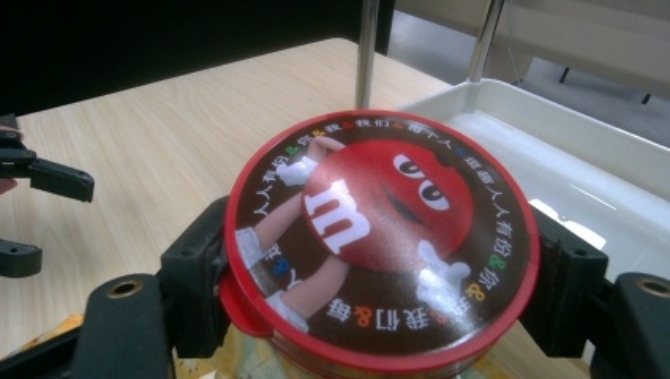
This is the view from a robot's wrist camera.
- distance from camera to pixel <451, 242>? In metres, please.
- Approx. 0.07 meters
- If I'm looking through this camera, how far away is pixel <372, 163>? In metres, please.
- Approx. 0.09 meters
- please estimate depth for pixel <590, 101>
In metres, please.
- Approx. 1.83 meters
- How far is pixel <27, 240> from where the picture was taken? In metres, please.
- Approx. 0.29 meters
